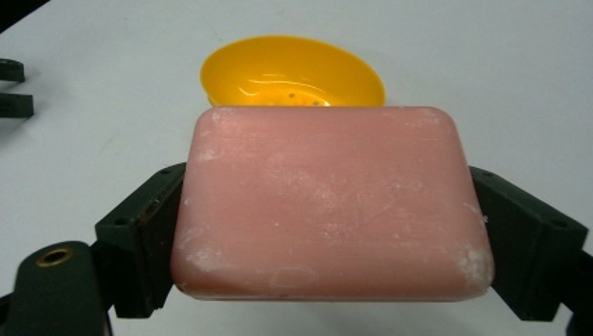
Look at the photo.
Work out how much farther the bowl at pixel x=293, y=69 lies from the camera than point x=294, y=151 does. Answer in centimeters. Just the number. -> 14.4
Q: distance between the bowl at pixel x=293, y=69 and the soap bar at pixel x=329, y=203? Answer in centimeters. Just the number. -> 17.0
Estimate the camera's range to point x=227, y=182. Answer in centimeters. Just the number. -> 7.1
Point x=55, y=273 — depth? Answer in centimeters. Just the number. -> 5.6
